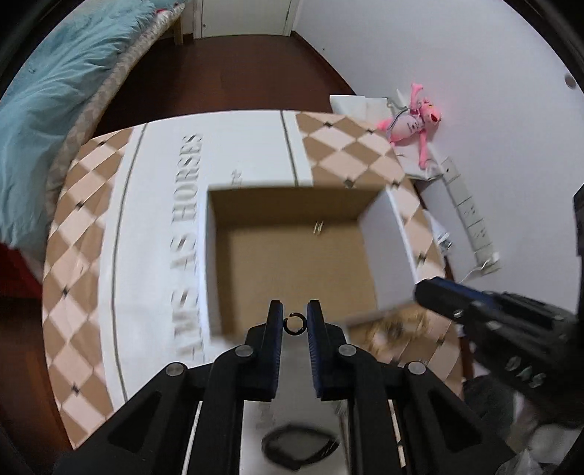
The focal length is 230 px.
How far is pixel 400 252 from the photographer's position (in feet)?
0.649

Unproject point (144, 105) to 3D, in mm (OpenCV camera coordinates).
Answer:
(-799, -726, 885)

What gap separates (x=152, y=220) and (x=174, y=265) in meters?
0.063

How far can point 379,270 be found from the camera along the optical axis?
233 millimetres

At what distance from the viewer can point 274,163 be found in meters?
0.288

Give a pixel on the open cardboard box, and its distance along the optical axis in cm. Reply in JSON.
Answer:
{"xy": [292, 263], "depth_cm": 23.7}

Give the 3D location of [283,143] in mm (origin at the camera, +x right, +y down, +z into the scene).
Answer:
(-13, -135, 306)

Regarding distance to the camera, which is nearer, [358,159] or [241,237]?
[241,237]

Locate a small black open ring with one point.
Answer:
(294, 333)

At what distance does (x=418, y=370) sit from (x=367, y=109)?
3.219 ft

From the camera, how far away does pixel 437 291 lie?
0.390 ft

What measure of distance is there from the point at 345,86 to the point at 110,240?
4.731 feet

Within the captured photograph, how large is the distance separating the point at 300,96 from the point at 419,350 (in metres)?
1.288

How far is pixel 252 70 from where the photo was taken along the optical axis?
3.809 ft

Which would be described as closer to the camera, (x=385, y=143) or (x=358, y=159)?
(x=358, y=159)

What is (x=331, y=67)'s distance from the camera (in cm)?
122.9

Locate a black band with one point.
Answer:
[299,444]

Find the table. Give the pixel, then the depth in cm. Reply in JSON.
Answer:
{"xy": [155, 255], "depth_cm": 21.1}

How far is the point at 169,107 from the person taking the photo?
2.960 feet

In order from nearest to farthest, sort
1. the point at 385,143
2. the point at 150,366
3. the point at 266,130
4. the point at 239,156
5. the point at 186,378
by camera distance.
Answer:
the point at 186,378, the point at 150,366, the point at 239,156, the point at 266,130, the point at 385,143

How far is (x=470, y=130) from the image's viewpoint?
0.528 m
